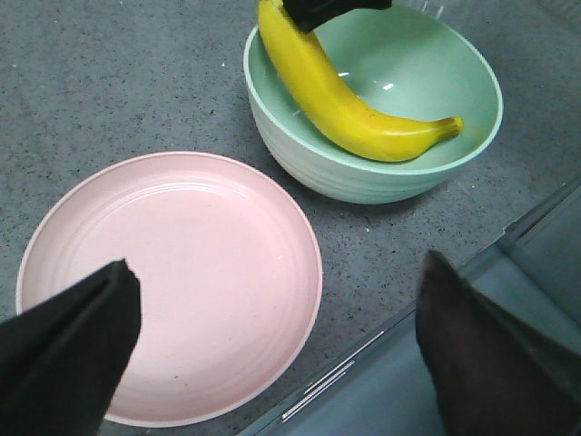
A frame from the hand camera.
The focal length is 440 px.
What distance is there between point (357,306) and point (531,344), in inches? About 10.3 inches.
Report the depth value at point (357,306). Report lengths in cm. About 32.8 centimeters.
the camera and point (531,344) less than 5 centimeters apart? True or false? False.
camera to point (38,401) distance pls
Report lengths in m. About 0.068 meters.
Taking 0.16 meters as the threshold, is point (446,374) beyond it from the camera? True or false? False.
